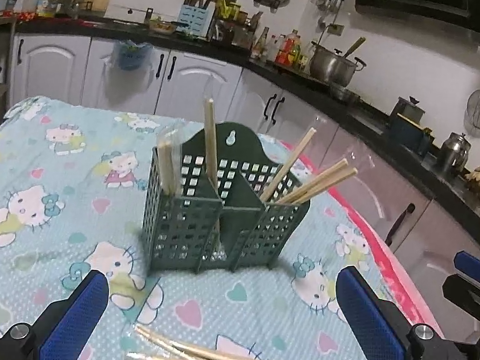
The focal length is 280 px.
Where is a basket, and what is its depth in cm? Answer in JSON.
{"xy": [182, 237], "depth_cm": 28.9}
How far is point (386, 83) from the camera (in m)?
1.162
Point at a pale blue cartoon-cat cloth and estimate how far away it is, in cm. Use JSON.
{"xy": [46, 206], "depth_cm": 32.7}
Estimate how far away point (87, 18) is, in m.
1.368
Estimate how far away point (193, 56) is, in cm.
132.1
